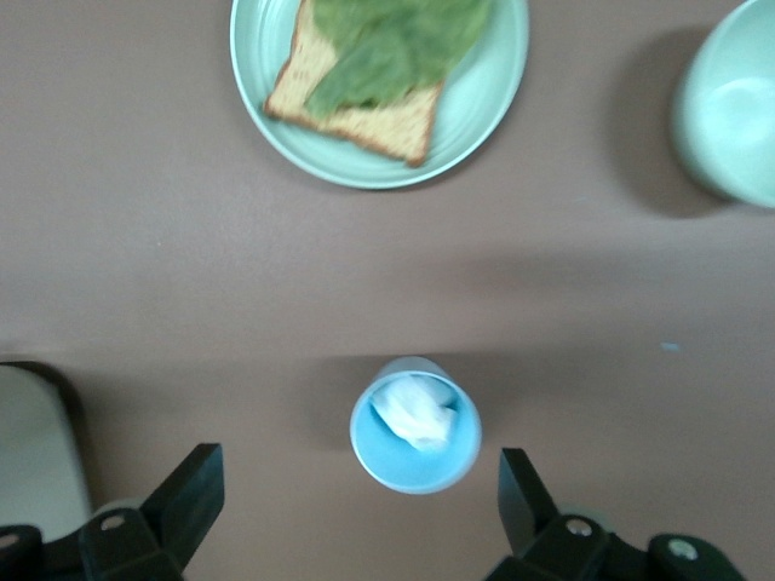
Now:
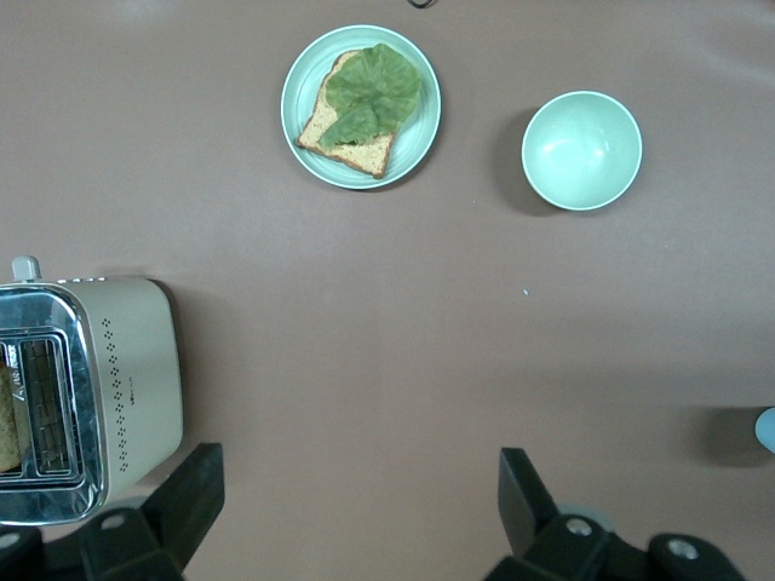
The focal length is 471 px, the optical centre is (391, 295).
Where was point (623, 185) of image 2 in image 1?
out of view
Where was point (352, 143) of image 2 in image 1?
[369, 104]
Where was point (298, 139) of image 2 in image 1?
[267, 103]
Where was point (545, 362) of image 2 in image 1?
[702, 457]
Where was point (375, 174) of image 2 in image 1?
[412, 161]
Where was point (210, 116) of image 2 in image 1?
[104, 70]
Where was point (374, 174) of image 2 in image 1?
[409, 161]
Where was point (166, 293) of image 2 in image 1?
[57, 386]
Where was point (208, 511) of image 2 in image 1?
on the gripper
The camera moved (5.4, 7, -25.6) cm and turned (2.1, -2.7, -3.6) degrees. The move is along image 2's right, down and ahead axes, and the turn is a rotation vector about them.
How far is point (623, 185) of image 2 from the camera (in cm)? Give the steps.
In image 1: out of view, so can't triangulate
Estimated depth ~ 54.6 cm
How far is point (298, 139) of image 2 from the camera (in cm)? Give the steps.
In image 1: (267, 103)
Lens distortion: small
With the camera's turn undone = (267, 103) rotated by (-2.1, 2.7, 3.6) degrees = (303, 118)
Shift in y = 118 - 139 = -21 px
Pixels from centre = 118 - 295 = -177 px
Depth = (focal length * move down - pixels from centre * move ahead) / shift = (471 * 7 - (-177) * (-25.6)) / (-21) = (3297 - 4531.2) / (-21) = -1234.2 / (-21) = 58.8 cm
